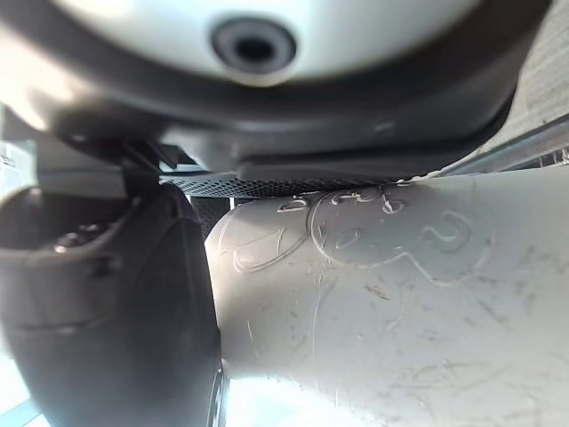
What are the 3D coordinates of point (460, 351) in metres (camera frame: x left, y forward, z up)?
(-0.042, 0.064, -0.031)

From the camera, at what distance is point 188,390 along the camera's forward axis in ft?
0.21

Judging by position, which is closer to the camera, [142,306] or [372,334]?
[142,306]

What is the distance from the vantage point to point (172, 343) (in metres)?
0.06

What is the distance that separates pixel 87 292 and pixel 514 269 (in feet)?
0.31

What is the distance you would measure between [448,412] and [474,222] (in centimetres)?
4.9

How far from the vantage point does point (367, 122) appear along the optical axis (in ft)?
0.17

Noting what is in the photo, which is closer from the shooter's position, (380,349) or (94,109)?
(94,109)

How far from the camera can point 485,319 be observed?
0.07 m

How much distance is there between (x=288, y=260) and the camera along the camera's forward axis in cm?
8.1

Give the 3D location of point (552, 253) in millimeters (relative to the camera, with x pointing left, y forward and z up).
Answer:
(-68, 67, -7)

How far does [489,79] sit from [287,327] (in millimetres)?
75

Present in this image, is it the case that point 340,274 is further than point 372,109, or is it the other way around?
point 340,274

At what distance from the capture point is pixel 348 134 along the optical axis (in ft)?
0.18

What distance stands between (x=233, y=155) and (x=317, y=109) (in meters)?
0.02

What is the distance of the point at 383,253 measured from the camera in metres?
0.08

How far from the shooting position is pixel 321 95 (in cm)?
4.9

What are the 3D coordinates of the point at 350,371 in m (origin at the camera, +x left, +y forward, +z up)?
(-0.018, 0.071, -0.039)

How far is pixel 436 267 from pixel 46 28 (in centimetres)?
9.4

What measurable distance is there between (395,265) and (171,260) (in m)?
0.06

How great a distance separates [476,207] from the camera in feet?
0.26
